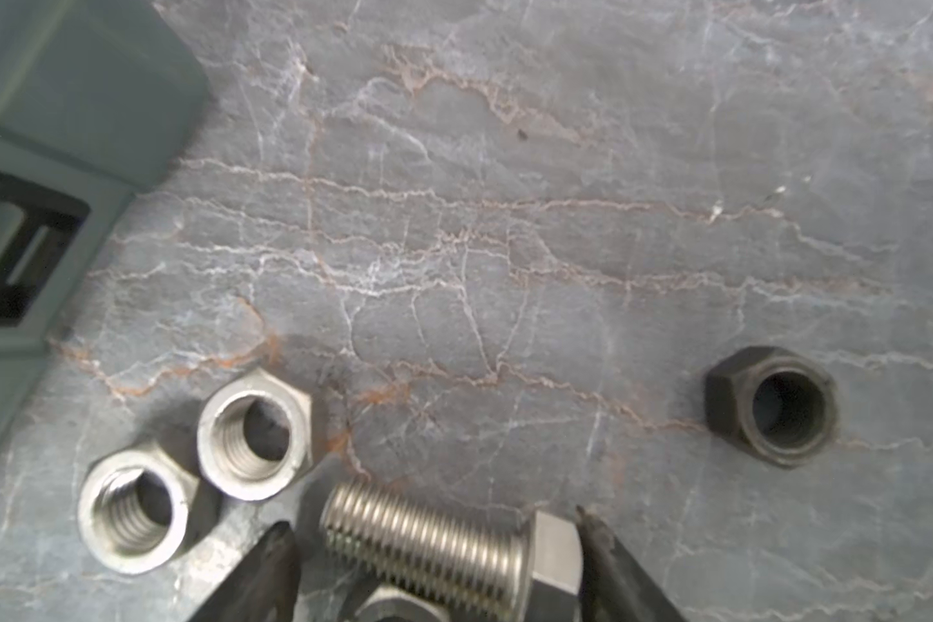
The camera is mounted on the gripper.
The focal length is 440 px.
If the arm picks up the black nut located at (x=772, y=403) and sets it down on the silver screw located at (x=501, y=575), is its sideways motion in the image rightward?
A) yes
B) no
B) no

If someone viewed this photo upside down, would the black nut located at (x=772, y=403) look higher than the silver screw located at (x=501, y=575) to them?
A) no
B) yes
A) no

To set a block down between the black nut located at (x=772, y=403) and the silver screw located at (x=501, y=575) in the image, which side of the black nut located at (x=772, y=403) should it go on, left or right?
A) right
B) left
B) left

